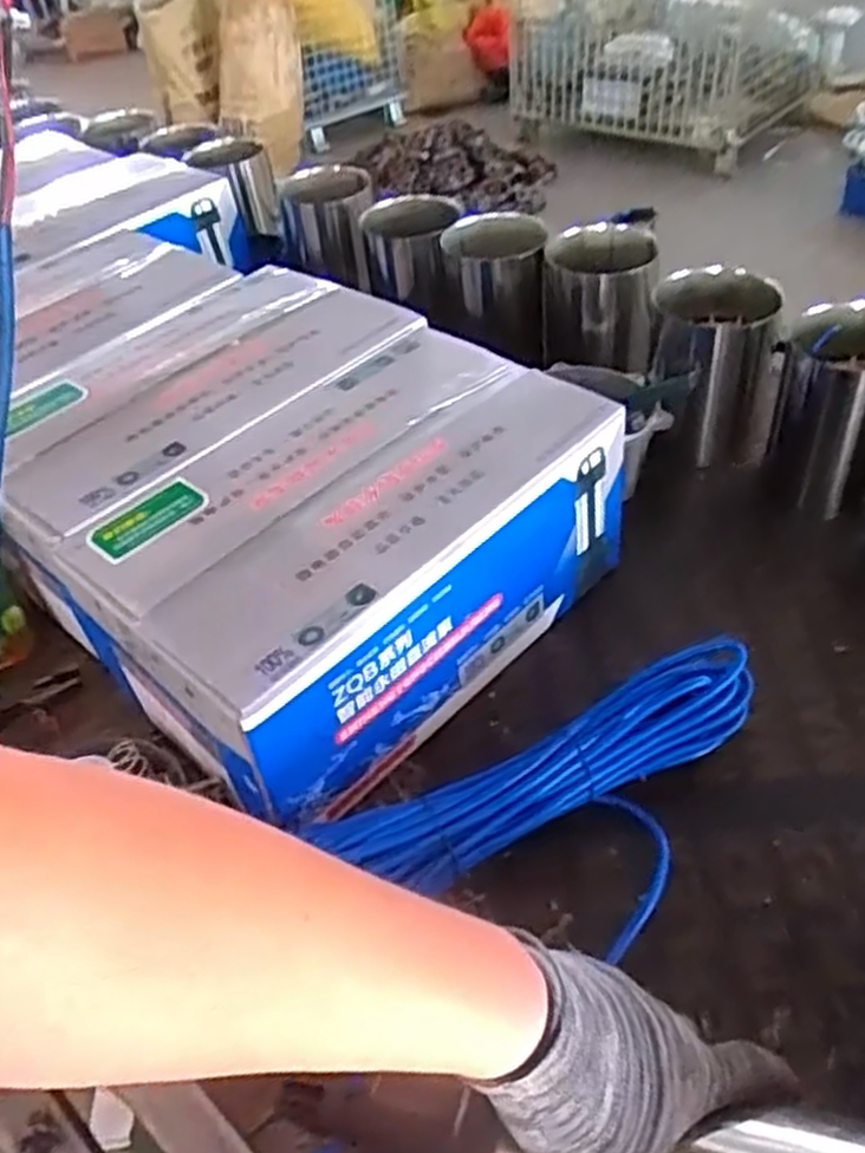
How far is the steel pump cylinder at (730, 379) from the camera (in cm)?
92.4
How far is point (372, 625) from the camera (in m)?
0.653
